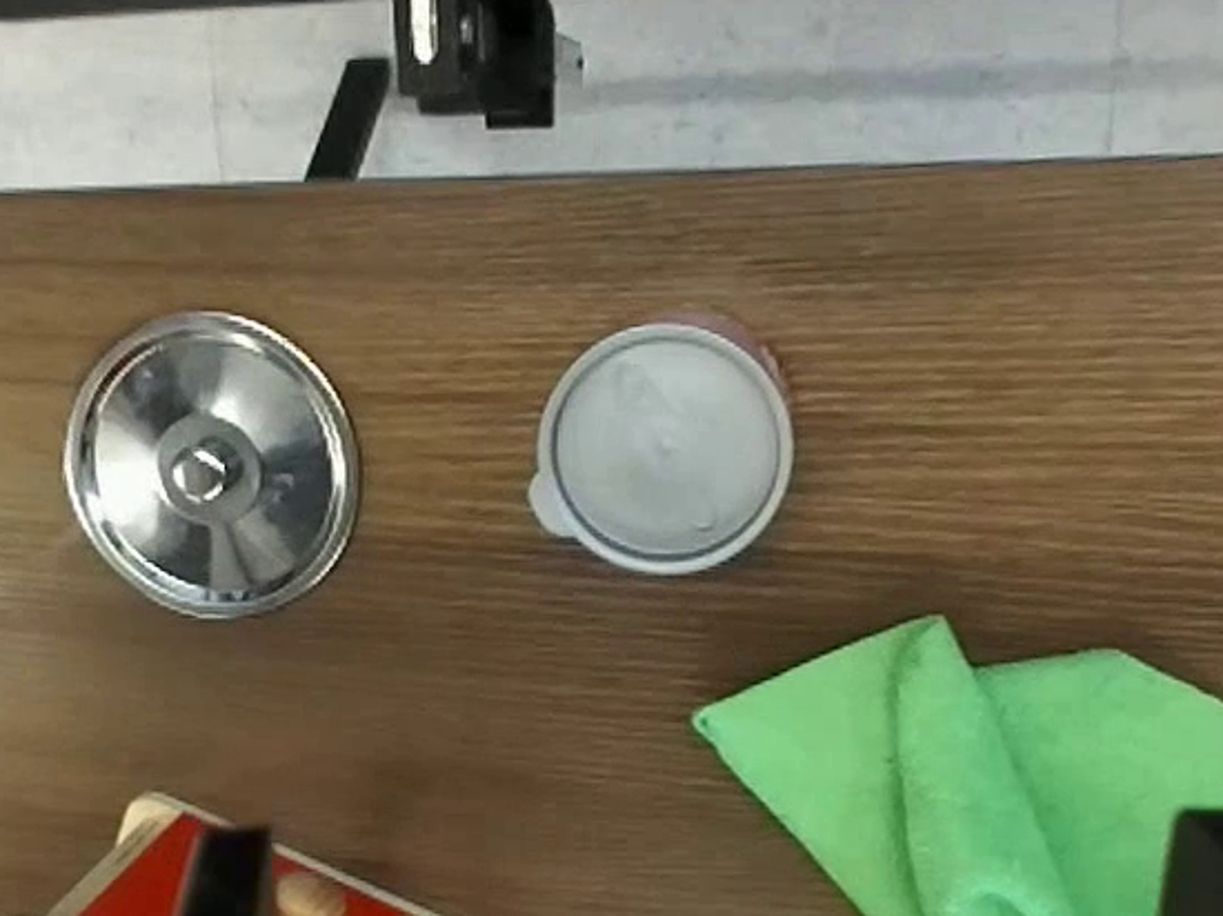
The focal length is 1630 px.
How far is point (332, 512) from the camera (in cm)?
52.5
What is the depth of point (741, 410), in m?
0.435
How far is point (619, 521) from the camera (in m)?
0.450
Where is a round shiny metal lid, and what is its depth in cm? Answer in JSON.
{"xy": [207, 445], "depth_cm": 52.9}
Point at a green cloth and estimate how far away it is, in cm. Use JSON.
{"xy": [977, 790], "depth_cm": 48.0}
